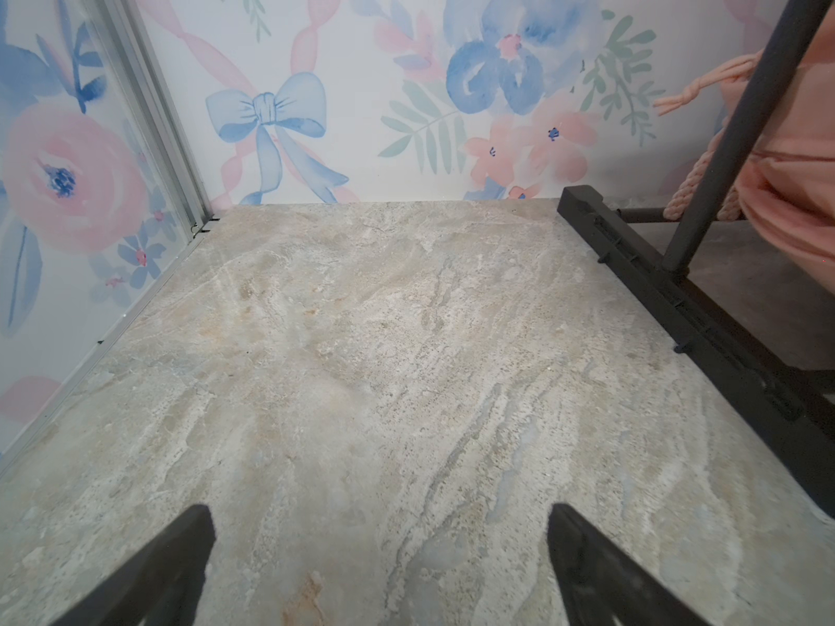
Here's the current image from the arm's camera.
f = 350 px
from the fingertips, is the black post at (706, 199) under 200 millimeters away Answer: No
